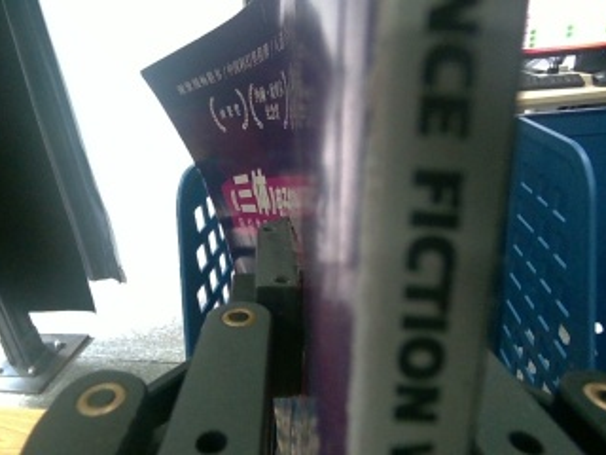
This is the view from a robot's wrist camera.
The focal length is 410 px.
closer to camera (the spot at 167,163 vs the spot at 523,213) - The spot at 523,213
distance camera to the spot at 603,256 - 25.3 cm
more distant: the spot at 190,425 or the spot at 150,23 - The spot at 150,23
